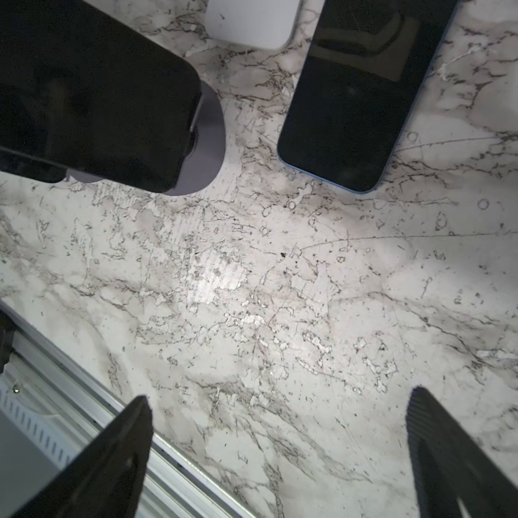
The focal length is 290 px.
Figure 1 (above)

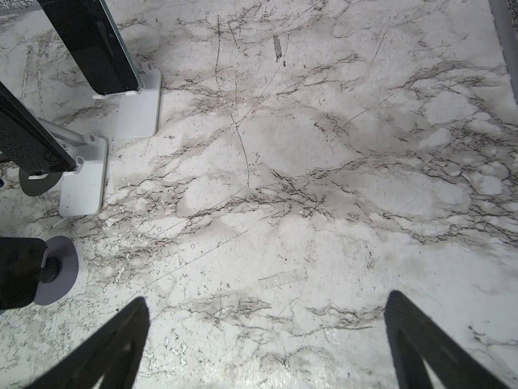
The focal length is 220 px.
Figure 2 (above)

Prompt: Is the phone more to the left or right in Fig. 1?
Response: right

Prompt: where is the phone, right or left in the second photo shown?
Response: left

